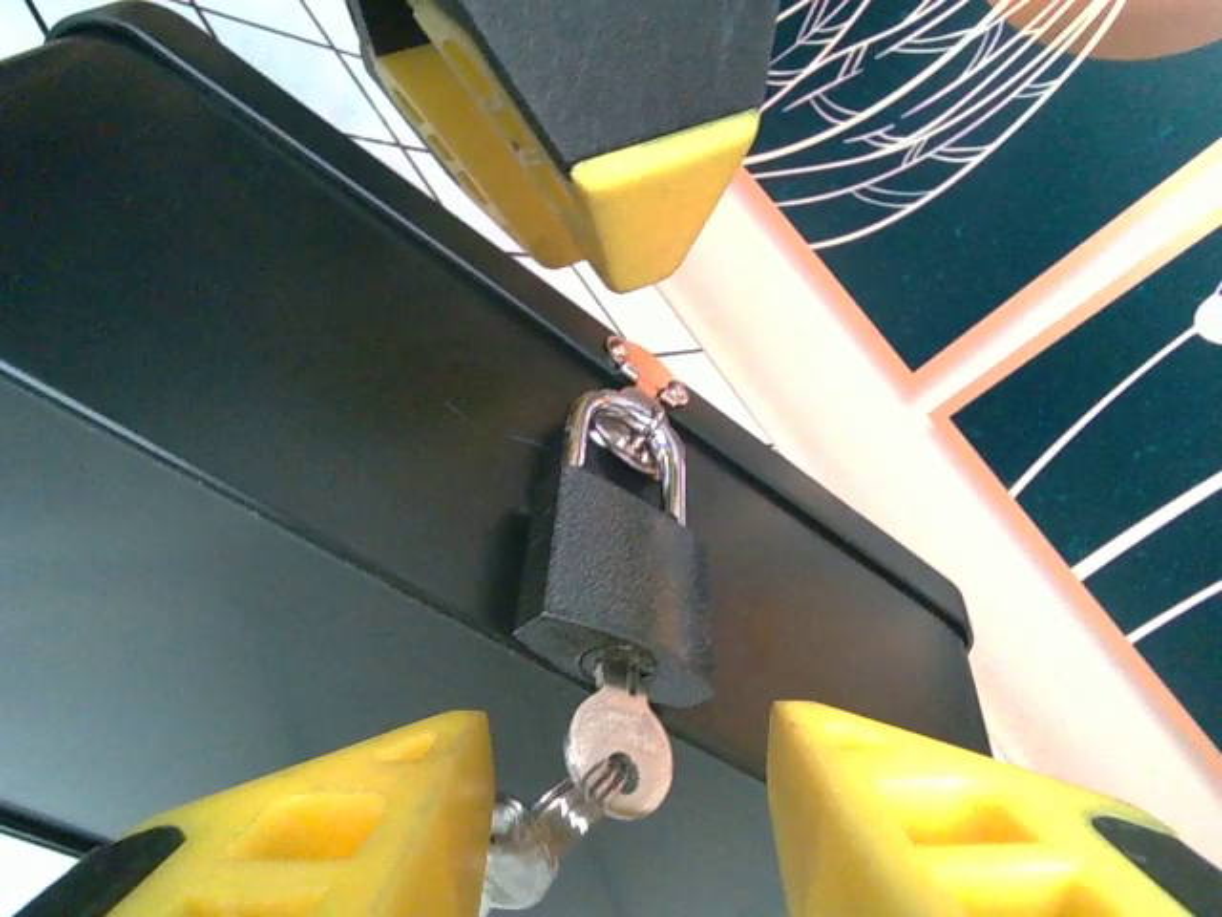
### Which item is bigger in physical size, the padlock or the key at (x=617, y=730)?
the padlock

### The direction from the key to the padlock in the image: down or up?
up

